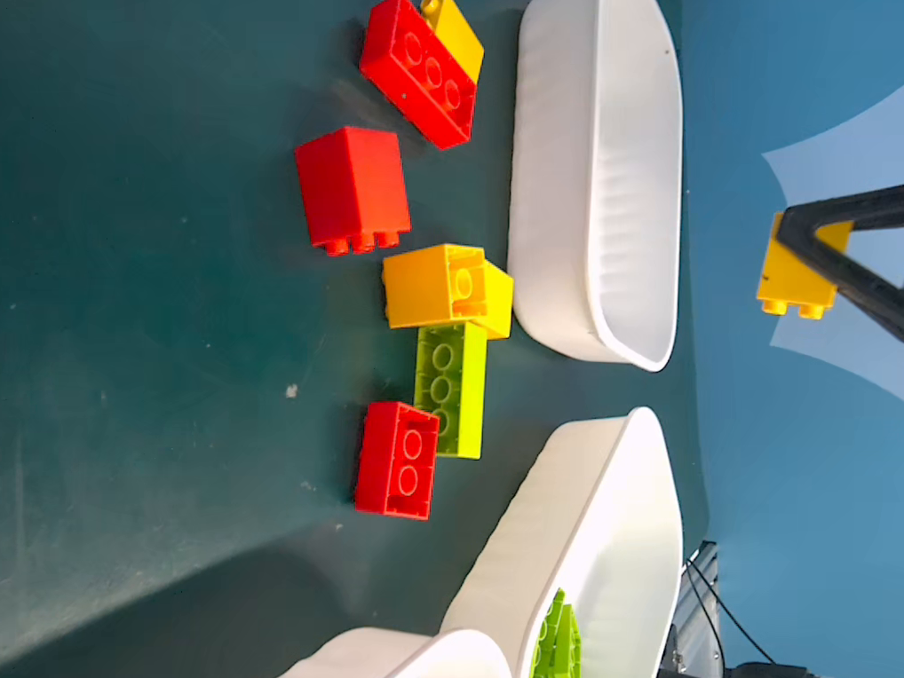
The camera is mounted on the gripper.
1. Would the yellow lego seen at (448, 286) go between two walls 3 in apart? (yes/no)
yes
